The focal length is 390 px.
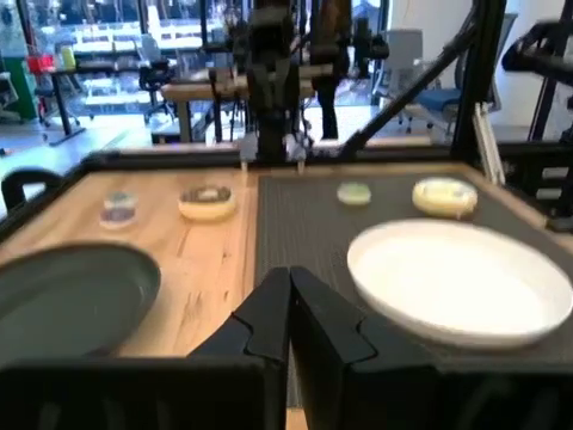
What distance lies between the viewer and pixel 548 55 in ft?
2.73

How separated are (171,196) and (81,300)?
11.13 inches

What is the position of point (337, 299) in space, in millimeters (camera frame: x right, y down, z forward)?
(11, 18, 83)

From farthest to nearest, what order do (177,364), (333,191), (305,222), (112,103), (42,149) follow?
1. (112,103)
2. (42,149)
3. (333,191)
4. (305,222)
5. (177,364)

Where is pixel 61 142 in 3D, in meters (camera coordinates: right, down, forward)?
(-2.286, -0.733, 3.745)

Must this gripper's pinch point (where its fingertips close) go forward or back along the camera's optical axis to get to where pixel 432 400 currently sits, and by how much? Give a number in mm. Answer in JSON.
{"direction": "back", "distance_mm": 74}

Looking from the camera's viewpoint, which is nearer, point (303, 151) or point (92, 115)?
point (303, 151)

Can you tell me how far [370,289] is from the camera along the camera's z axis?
350 mm

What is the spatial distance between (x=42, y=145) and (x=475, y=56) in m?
4.16

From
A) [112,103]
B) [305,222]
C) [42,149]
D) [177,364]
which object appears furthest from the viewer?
[112,103]

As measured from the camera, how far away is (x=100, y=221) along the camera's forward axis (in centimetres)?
53.3

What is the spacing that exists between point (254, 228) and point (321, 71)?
0.830 ft

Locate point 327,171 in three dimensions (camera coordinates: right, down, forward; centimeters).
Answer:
(7.3, -7.9, 71.7)

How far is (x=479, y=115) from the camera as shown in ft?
2.33

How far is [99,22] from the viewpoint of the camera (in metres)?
3.78

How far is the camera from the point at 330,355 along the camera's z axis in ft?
0.21

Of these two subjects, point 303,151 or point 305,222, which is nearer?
point 305,222

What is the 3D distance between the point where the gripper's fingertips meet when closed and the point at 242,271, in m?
0.31

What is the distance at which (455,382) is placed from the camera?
35 mm

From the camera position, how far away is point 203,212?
0.53m

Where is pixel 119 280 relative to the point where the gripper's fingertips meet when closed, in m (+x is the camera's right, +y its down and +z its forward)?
(-0.174, 0.047, 0.276)

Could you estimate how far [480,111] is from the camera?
712mm

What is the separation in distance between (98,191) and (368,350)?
0.68m

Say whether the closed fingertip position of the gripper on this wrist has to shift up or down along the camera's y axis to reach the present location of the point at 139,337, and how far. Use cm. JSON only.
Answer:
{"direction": "down", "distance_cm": 8.5}

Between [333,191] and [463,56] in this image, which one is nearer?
[333,191]

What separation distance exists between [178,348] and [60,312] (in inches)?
5.01

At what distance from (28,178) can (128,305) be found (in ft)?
1.34
